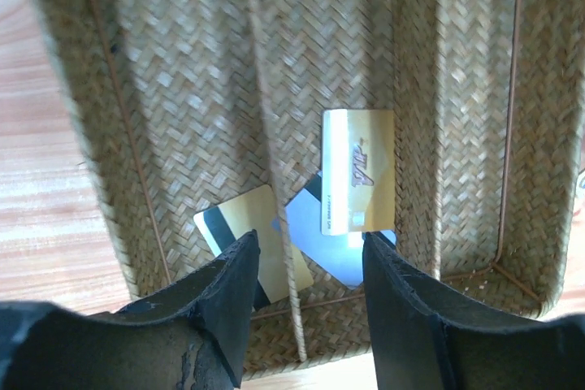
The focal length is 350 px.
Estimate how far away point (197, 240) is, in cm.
23.4
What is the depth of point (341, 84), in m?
0.219
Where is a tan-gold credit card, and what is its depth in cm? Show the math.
Position in the image: (357, 129)
Opposite edges: (357, 231), (359, 110)
Apparent size = √((359 - 357)² + (231 - 110)²) = 121 px
Physical size ≈ 8.4 cm
Distance from the camera = focal length · physical size / apparent size = 350 · 8.4 / 121 = 24.3 cm
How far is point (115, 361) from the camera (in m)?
0.045
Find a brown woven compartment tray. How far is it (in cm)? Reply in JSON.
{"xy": [160, 62], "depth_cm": 19.7}
